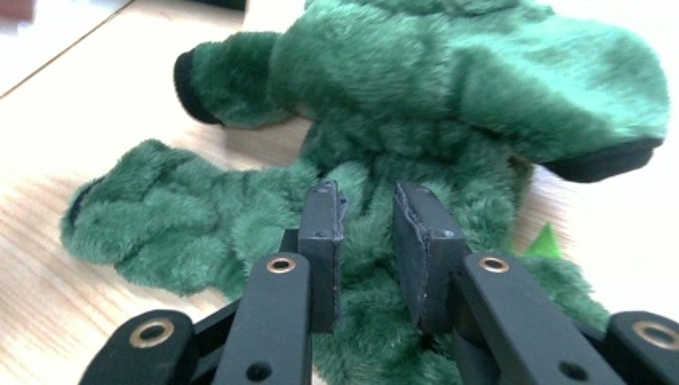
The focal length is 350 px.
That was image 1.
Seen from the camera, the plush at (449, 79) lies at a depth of 4.6 inches.
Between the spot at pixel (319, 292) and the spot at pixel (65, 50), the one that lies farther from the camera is the spot at pixel (65, 50).
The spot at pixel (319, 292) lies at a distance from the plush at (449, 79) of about 3.2 inches.
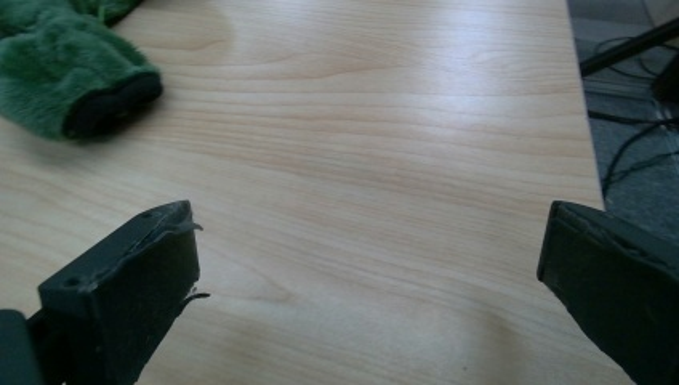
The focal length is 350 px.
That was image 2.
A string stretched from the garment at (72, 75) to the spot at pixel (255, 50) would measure 3.5 inches.
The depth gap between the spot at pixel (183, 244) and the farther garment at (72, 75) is 2.8 inches.
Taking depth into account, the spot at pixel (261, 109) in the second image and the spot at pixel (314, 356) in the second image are 4.5 inches apart.
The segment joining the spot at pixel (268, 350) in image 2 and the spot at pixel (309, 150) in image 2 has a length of 3.2 inches.
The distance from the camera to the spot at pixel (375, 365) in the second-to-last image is 3.3 inches.
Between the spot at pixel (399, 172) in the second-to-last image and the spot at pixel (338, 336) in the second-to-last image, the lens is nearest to the spot at pixel (338, 336) in the second-to-last image.
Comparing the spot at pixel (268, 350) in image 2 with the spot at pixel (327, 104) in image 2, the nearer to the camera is the spot at pixel (268, 350) in image 2.
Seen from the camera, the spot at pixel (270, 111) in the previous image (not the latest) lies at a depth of 6.3 inches.
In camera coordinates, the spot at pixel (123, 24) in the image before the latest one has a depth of 10.0 inches.
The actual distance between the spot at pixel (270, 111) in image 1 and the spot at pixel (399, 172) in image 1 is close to 2.9 inches.
